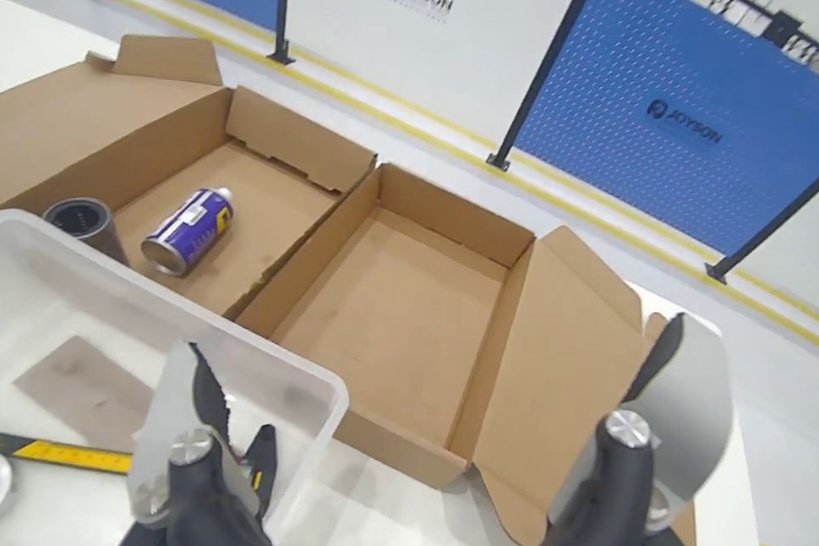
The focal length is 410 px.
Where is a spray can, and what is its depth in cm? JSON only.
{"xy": [182, 239], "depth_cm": 37.9}
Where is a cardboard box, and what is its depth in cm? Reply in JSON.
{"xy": [510, 366], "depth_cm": 36.7}
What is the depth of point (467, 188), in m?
2.144
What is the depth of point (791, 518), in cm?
138.2
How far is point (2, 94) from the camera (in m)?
0.470
